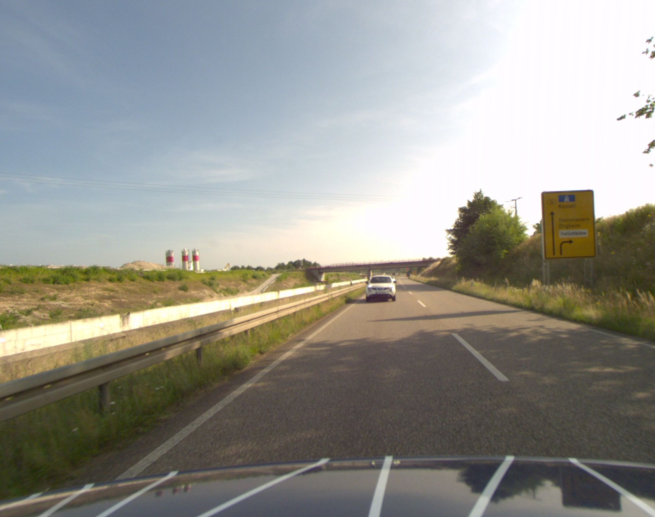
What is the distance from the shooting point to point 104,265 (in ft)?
245

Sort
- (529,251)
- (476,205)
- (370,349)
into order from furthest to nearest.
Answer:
(476,205) > (529,251) > (370,349)

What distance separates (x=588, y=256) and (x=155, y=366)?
1674 centimetres

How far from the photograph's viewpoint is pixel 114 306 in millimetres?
58240

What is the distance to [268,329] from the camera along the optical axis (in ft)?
31.9

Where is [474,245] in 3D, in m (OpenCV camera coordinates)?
(18.81, -1.73, 42.75)

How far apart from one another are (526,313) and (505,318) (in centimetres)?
184

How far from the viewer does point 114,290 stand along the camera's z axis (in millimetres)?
65391

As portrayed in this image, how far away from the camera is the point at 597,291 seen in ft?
44.4

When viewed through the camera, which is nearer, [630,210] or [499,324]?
[499,324]

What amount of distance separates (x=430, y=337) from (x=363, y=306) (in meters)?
9.86

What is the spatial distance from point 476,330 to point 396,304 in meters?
9.30

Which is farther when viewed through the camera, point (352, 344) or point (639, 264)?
point (639, 264)

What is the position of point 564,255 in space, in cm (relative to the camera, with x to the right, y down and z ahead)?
(1069, -16, 1451)

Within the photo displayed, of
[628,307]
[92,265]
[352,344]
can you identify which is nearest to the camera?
[352,344]

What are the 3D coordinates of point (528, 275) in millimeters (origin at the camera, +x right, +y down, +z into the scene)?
(14461, 1174, 23448)

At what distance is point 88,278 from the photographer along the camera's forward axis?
213 feet

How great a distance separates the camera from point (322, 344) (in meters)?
8.92

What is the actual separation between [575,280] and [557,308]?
6.65m

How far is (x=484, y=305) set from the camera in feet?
55.6

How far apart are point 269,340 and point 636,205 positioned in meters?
22.0

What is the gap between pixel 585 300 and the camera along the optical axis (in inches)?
467

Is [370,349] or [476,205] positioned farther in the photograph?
[476,205]
